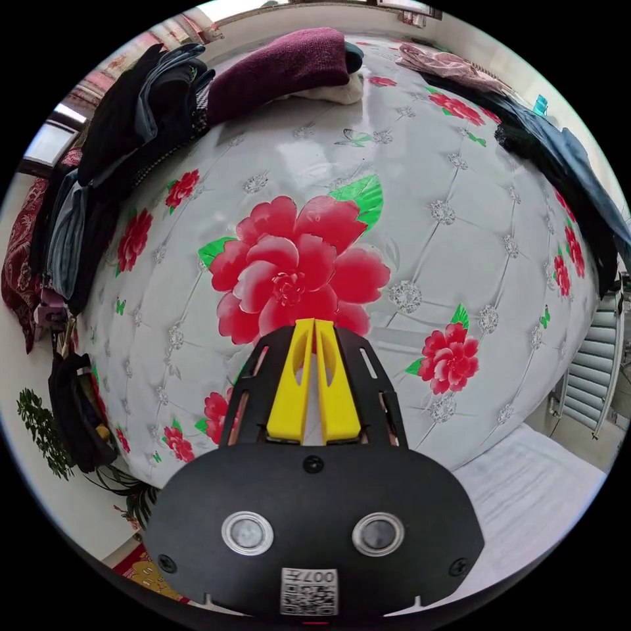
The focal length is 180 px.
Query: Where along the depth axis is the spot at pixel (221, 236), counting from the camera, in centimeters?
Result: Approx. 19 cm.
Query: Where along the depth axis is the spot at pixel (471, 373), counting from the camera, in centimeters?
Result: Approx. 16 cm.
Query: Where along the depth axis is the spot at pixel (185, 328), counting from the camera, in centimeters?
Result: Approx. 20 cm.
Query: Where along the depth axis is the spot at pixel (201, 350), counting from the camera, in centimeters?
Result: Approx. 20 cm.
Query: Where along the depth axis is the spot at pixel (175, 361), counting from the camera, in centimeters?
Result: Approx. 21 cm.
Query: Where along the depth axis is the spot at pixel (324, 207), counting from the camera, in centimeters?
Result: Approx. 18 cm.
